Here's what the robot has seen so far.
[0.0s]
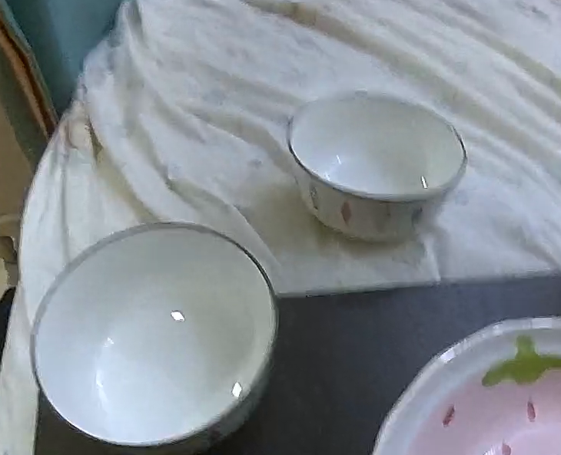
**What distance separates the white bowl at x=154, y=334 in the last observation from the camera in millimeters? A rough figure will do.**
239 mm.

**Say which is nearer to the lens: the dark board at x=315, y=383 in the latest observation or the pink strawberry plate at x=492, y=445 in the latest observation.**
The pink strawberry plate.

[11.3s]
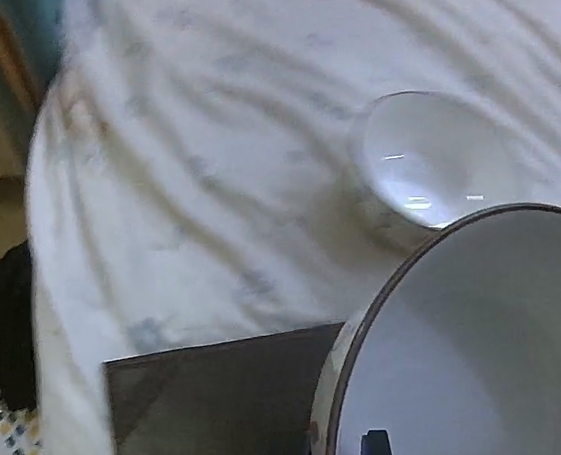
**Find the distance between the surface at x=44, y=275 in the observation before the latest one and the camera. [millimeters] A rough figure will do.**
293 mm.

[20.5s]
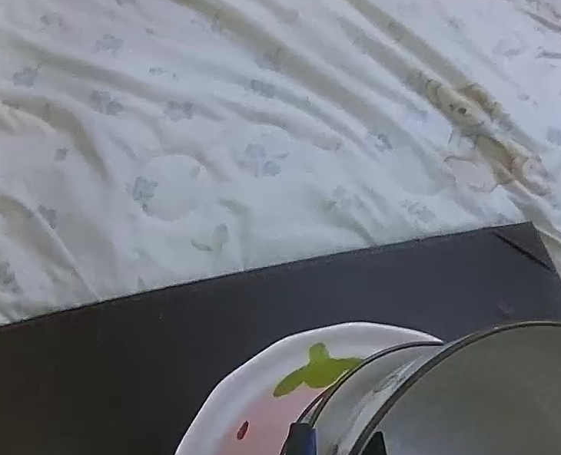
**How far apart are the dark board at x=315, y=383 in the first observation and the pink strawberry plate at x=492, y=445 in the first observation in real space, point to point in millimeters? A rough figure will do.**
97 mm.

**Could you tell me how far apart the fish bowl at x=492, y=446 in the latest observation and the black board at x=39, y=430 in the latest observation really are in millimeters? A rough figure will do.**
224 mm.

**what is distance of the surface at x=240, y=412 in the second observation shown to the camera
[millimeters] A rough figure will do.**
243 mm.

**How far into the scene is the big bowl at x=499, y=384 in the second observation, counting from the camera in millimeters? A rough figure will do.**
130 mm.

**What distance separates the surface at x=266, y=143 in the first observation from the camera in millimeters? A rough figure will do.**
379 mm.

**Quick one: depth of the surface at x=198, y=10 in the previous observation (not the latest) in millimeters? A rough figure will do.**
389 mm.

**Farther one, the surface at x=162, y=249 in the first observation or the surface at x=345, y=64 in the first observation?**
The surface at x=345, y=64 in the first observation.

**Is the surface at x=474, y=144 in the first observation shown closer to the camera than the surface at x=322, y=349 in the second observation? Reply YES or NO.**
NO.

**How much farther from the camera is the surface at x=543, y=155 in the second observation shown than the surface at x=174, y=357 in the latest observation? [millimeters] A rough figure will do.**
111 mm.

